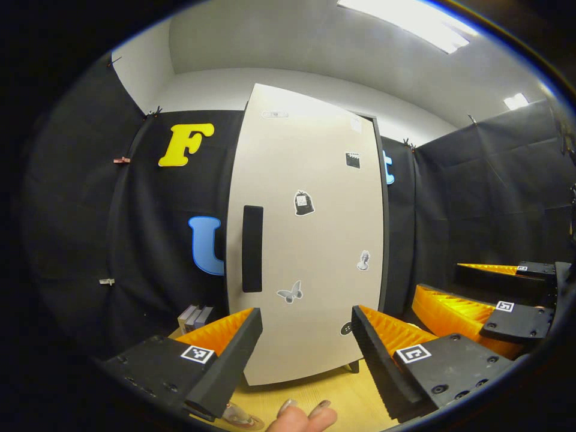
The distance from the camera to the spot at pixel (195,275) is 79.4 centimeters.
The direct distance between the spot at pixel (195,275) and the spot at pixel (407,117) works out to 194.4 centimeters.
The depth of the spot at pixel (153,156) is 83.0 centimeters.
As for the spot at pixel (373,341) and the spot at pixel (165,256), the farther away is the spot at pixel (165,256).
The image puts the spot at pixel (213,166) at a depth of 90.7 centimeters.
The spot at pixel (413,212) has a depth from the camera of 102.6 centimeters.
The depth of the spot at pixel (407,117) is 118.8 centimeters.
